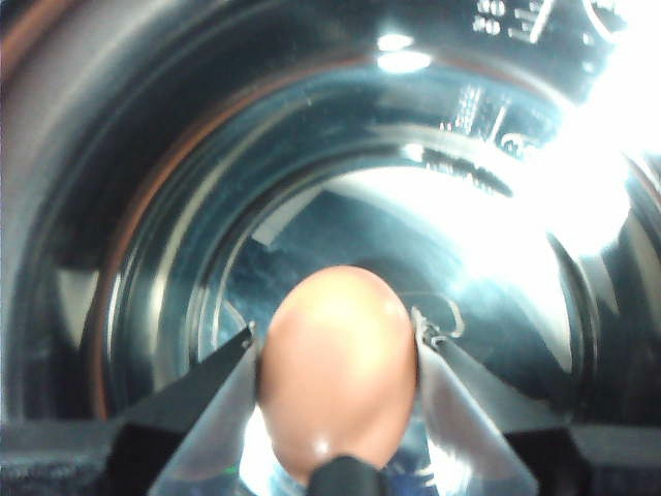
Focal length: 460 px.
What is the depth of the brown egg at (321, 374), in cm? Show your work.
True span ≈ 4.0 cm
Opposite edges: (259, 387), (415, 355)
Span in the image = sqrt((415 - 259)^2 + (387 - 355)^2) = 159 px
Depth = focal length * true span / span in the image = 460 * 4.0 / 159 = 11.6 cm
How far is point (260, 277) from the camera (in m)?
0.166
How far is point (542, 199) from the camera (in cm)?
15.0
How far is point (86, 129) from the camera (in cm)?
11.0
